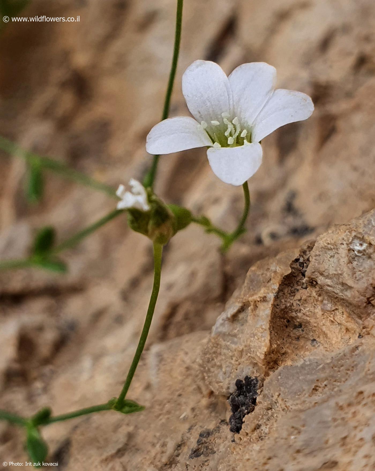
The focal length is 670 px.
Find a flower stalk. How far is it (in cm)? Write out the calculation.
Location: (145, 326)
Edge pixels: (119, 409), (162, 245)
Apparent size = √((162 - 119)² + (409 - 245)²) = 170 px
Real size ≈ 1.0 cm
Distance from the camera = focal length · real size / apparent size = 670 · 1.0 / 170 = 3.9 cm
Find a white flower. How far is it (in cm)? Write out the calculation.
Location: (229, 116)
Edge pixels: (146, 146), (304, 94)
Apparent size = √((304 - 146)² + (146 - 94)²) = 166 px
Real size ≈ 1.0 cm
Distance from the camera = focal length · real size / apparent size = 670 · 1.0 / 166 = 4.0 cm
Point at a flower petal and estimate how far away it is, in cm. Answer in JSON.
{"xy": [176, 136], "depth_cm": 3.8}
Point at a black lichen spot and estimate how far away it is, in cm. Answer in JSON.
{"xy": [242, 402], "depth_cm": 3.7}
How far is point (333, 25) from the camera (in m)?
0.06
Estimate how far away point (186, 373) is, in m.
0.04
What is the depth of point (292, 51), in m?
0.06
